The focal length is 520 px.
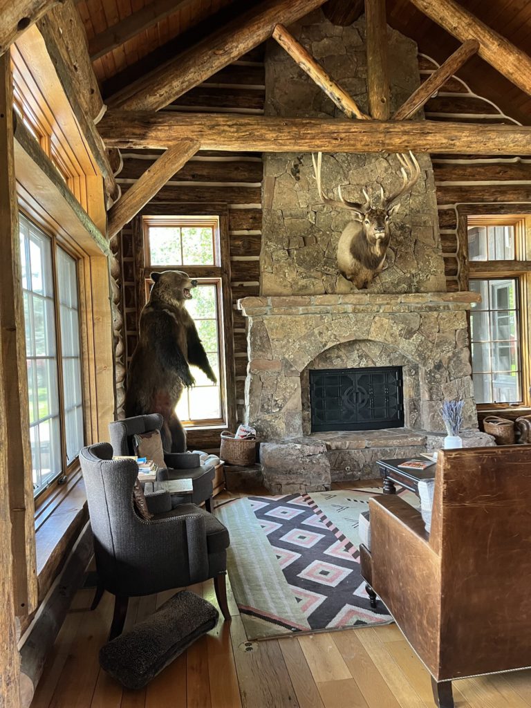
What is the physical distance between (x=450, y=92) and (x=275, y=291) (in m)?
3.50

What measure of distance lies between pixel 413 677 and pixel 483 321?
18.2ft

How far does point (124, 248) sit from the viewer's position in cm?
613

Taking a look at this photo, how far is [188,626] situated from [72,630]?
70 centimetres

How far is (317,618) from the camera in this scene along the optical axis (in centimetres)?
283

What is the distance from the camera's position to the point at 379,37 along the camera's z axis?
16.2 ft

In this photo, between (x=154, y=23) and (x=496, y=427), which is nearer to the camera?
(x=154, y=23)

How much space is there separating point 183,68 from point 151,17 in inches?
18.7

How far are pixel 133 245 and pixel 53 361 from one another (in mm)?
3001

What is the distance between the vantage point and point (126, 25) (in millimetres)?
3996

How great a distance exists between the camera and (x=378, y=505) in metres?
2.59

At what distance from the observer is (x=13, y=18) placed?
1165 millimetres

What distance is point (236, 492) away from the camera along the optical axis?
5.38 meters

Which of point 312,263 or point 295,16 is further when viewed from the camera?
point 312,263

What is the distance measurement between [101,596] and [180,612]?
2.08 ft

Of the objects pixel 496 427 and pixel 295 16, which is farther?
pixel 496 427

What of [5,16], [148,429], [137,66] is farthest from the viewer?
[137,66]

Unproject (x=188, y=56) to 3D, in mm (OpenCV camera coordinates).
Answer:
(-679, -2621, 4539)

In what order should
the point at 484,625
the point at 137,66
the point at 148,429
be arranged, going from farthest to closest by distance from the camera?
the point at 137,66
the point at 148,429
the point at 484,625

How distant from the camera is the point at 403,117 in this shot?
4766mm

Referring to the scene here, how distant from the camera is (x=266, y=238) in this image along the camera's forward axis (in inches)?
231

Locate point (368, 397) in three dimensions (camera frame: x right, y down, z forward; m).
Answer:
(1.23, 0.52, 6.19)

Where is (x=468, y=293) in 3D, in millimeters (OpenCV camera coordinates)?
(2367, -706, 6012)
